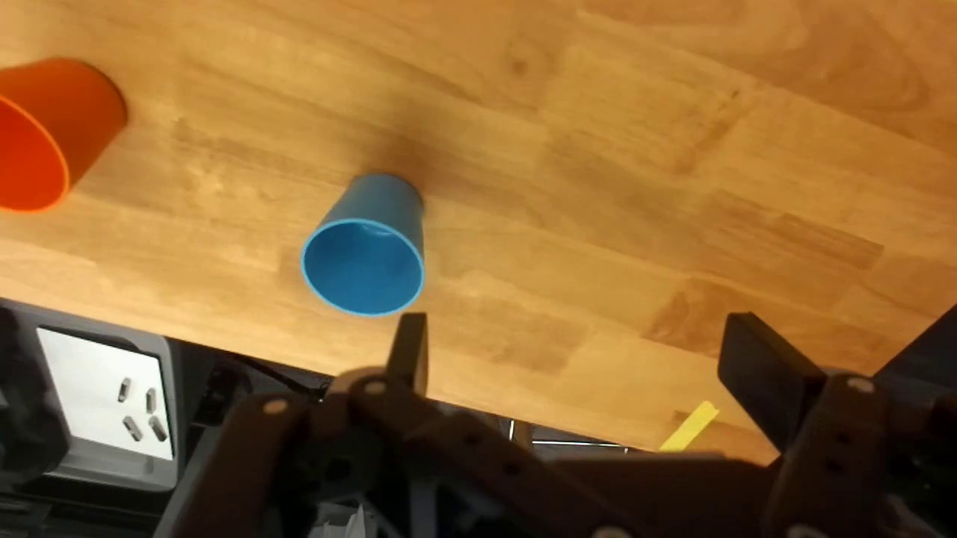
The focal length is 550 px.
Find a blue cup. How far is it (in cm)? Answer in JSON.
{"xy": [363, 255], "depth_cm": 40.4}
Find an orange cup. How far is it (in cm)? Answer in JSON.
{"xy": [61, 99], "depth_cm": 31.4}
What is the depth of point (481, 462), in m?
0.084
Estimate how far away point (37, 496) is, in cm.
109.5
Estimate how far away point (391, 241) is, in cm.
41.7
